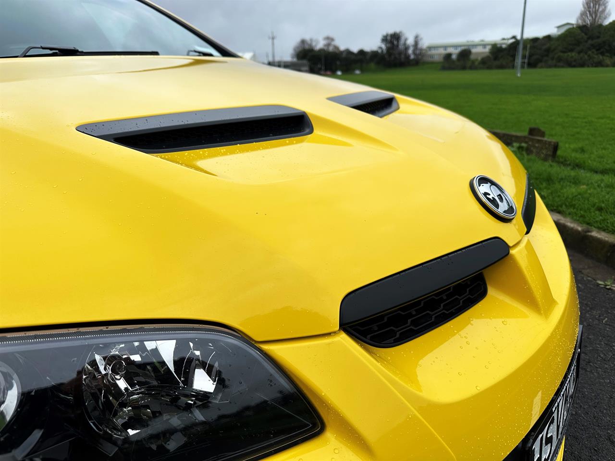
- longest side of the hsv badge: 9.0 centimetres.
